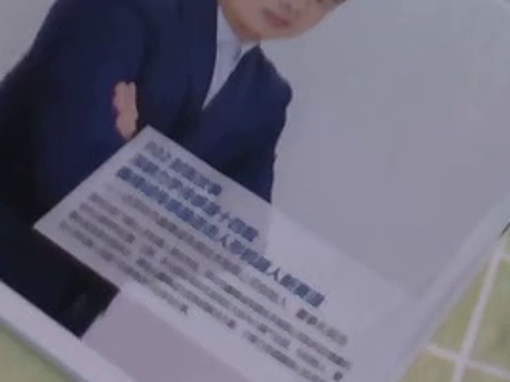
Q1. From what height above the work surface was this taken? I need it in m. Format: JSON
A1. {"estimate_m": 0.317}

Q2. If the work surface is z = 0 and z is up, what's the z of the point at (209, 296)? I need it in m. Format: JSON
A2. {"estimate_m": 0.000}

